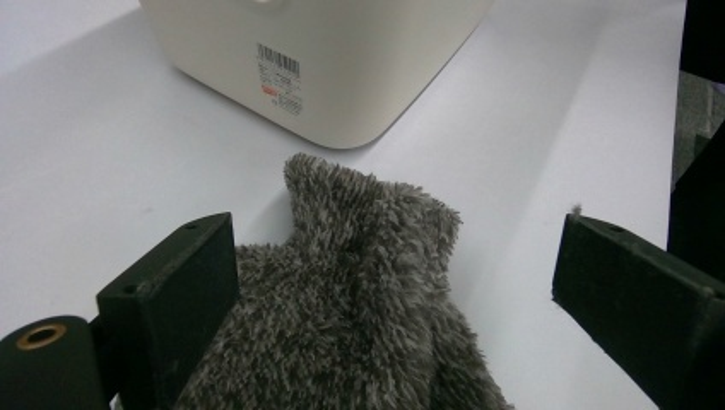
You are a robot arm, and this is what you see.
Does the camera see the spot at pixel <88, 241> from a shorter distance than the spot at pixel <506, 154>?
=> yes
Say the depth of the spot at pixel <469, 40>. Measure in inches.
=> 12.2 inches
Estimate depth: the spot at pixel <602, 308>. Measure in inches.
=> 3.3 inches
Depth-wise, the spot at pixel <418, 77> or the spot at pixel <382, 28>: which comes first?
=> the spot at pixel <382, 28>
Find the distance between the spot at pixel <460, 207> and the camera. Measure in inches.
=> 8.4 inches
